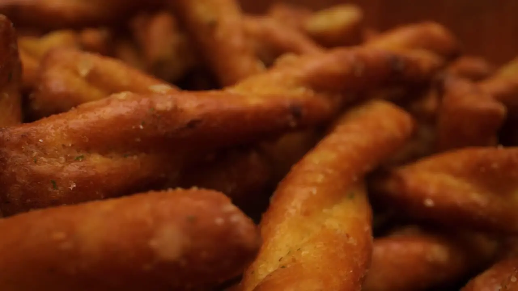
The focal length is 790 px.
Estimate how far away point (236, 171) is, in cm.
12.5
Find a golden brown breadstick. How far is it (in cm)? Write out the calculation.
Location: (342, 72)
Endpoints: (229, 89), (442, 62)
Size in pixels = sqrt((442 - 229)**2 + (89 - 62)**2) = 215 px
Physical size ~ 3.7 cm
Distance from the camera = focal length * physical size / size in pixels = 790 * 3.7 / 215 = 13.6 cm
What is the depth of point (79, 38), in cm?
15.6
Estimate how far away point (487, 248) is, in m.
0.130
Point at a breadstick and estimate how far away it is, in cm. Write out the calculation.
Location: (327, 207)
Endpoints: (279, 290), (385, 102)
Size in pixels = sqrt((385 - 279)**2 + (290 - 102)**2) = 216 px
Physical size ~ 3.2 cm
Distance from the camera = focal length * physical size / size in pixels = 790 * 3.2 / 216 = 11.7 cm
